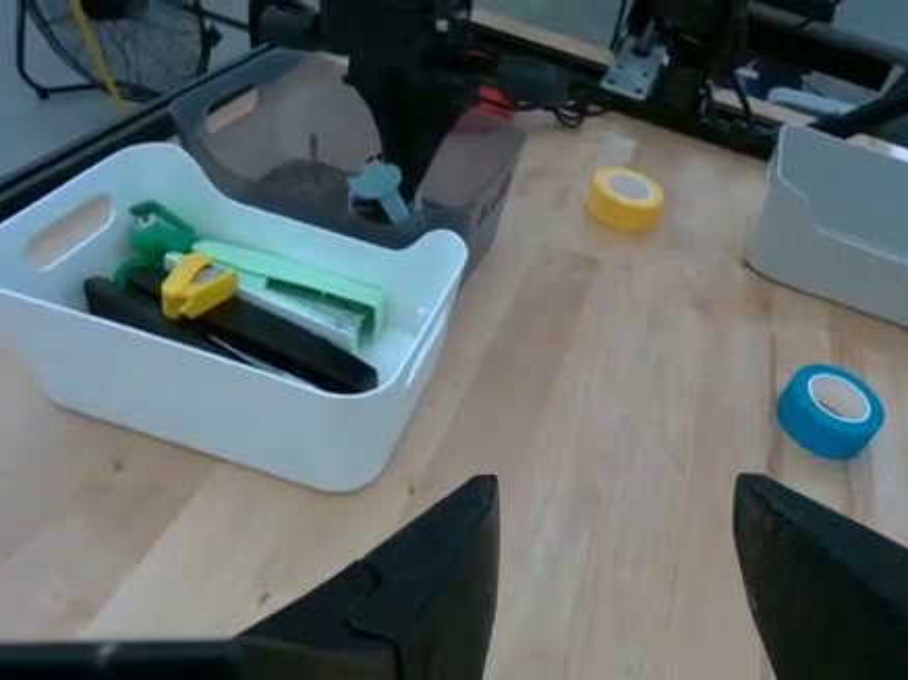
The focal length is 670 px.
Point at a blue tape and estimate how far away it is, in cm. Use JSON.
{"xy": [832, 407], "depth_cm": 42.8}
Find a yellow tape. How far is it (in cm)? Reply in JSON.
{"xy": [625, 197], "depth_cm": 55.2}
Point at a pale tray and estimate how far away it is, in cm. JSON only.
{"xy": [875, 218], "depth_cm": 63.1}
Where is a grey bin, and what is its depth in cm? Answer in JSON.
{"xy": [332, 154], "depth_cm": 52.6}
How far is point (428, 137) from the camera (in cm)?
41.3
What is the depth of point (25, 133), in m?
1.900
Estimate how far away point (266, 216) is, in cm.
38.7
